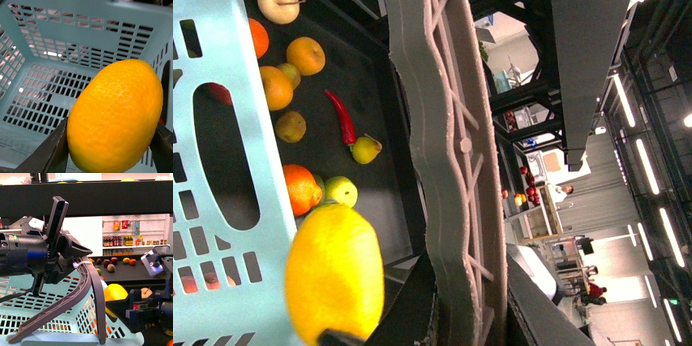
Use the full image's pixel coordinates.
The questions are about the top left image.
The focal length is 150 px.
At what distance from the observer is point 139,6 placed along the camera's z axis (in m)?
0.241

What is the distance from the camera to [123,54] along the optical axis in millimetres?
326

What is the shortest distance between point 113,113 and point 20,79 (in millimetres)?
400

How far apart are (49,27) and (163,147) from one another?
0.322 meters

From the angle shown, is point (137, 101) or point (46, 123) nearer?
point (137, 101)

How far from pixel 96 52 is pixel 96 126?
0.293m

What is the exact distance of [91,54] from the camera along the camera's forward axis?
0.357 metres

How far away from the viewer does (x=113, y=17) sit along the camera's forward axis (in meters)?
0.264

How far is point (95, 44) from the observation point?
0.326m

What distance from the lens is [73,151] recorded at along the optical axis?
7.5 cm

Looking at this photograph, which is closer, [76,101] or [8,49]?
[76,101]

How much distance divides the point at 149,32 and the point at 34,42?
0.269 m

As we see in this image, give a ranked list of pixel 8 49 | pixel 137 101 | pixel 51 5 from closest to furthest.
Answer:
pixel 137 101, pixel 51 5, pixel 8 49

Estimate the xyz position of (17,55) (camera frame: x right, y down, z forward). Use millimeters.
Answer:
(-180, -82, 398)

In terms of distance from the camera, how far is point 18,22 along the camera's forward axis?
0.344 meters

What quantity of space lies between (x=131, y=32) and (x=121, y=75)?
245 millimetres

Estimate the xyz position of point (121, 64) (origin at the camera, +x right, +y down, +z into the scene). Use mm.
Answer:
(21, -13, 88)

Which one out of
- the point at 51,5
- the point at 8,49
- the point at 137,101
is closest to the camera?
the point at 137,101

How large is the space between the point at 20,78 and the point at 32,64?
0.050 meters

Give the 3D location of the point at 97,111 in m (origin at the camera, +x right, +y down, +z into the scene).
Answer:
(0.005, 0.012, 0.072)

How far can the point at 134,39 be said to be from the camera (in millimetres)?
286

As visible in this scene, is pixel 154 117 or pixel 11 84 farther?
pixel 11 84

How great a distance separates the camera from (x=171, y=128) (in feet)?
0.539
